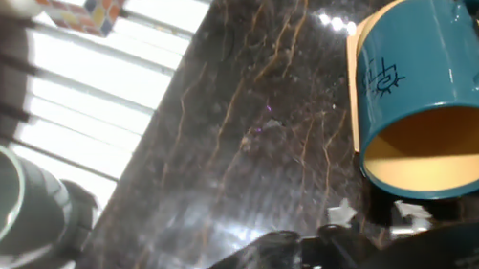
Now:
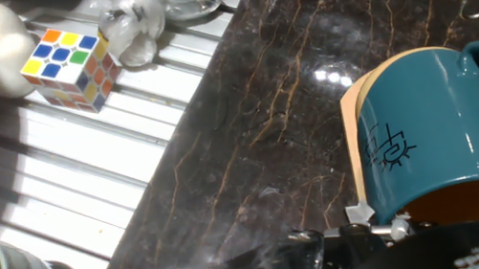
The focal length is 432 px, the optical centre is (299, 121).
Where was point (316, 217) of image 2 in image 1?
[317, 150]
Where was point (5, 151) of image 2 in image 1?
[13, 71]
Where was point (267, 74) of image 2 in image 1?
[274, 7]
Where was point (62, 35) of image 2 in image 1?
out of view
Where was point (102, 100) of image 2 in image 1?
[109, 25]
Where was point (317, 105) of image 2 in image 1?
[323, 42]
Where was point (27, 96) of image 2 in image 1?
[34, 17]
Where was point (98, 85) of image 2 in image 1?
[106, 10]
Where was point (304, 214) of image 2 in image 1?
[305, 147]
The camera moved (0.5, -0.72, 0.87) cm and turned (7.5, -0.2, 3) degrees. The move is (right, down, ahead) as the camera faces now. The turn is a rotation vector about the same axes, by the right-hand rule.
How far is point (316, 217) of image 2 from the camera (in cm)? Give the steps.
Match in image 1: (317, 150)
Lens distortion: small
Without the rotation = (317, 150) rotated by (-7.5, 0.2, -3) degrees = (322, 207)
Disparity in y = 207 − 217 = -10 px
Pixels from centre = 207 − 121 = 86 px
Depth = (focal length × move down − pixels from centre × move ahead) / disparity = (432 × (-0.72) − 86 × 0.87) / (-10) = (-311.04 − 74.82) / (-10) = -385.86 / (-10) = 38.6 cm
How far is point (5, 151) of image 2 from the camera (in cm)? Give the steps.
Match in image 1: (13, 71)
Lens distortion: small
Without the rotation = (13, 71) rotated by (-7.5, 0.2, -3) degrees = (16, 143)
Disparity in x = 16 − 5 = 11 px
Pixels from centre = 16 − 299 = -283 px
Depth = (focal length × move right − pixels from centre × move ahead) / disparity = (432 × 0.5 − (-283) × 0.87) / 11 = (216 − (-246.21)) / 11 = 462.21 / 11 = 42.0 cm
